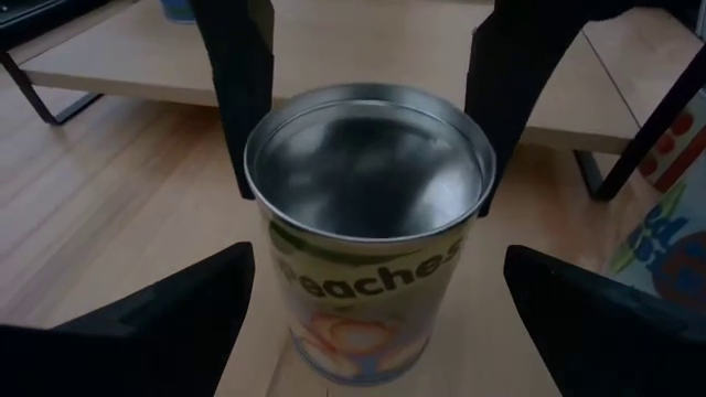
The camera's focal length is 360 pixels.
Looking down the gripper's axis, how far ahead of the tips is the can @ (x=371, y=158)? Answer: 0.7 cm
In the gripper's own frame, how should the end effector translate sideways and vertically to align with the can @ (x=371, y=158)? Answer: left 0.5 cm; up 3.1 cm
